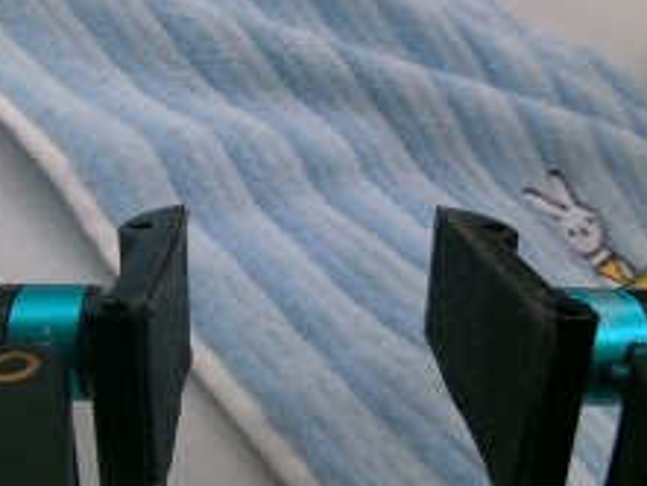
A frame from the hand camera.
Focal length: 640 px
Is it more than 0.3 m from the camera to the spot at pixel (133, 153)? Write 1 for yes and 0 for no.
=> 0
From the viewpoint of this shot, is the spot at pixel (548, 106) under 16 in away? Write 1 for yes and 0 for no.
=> 1
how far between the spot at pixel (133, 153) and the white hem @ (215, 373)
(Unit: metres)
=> Roughly 0.062 m
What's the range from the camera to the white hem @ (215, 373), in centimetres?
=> Roughly 13.3 cm
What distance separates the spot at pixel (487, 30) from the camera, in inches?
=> Roughly 10.4 in
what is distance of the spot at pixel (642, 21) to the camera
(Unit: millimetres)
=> Roughly 362 mm
